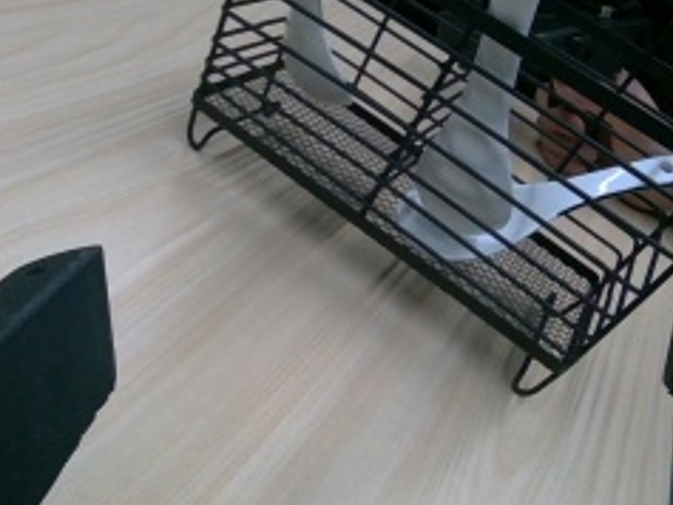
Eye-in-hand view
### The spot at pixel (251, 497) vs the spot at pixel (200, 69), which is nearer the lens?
The spot at pixel (251, 497)

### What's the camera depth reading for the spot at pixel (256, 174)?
About 30.8 cm

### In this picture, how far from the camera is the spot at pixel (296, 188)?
About 31.4 cm

